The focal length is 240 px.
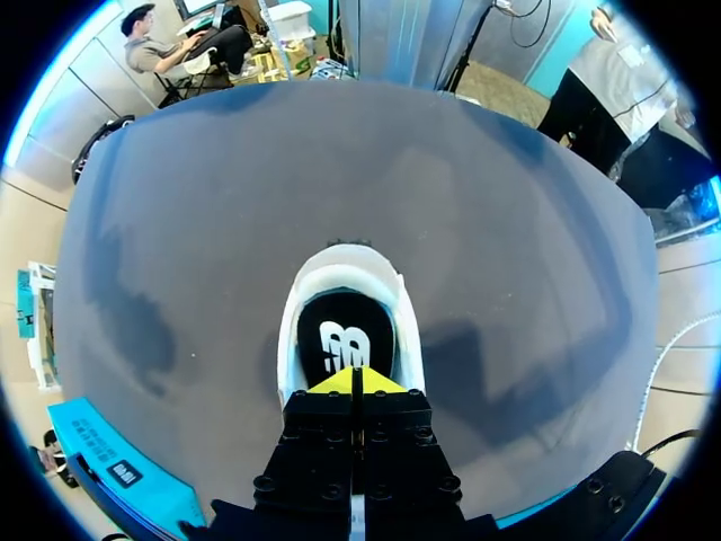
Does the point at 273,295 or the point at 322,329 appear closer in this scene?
the point at 322,329

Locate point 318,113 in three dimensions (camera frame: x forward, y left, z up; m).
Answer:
(0.252, 0.052, 0.210)

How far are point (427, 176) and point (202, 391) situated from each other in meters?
0.353

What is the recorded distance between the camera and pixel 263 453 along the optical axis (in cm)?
19.7

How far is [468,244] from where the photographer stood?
229mm

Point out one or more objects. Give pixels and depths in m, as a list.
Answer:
- smooth black insole (344, 336): 0.129 m

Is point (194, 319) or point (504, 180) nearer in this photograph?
point (194, 319)

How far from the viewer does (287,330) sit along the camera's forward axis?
0.416 ft

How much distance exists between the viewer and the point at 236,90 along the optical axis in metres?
0.263

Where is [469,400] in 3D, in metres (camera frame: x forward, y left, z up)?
(0.206, -0.116, -0.130)

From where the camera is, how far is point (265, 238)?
0.230 m

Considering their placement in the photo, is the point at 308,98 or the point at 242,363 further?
the point at 308,98

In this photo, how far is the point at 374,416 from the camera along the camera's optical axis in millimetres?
74

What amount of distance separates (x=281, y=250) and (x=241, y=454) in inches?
9.63

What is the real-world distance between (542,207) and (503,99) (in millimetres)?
1736

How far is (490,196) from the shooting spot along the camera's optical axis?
0.236 m

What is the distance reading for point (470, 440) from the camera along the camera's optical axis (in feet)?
0.653

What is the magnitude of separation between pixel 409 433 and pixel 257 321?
0.192 metres
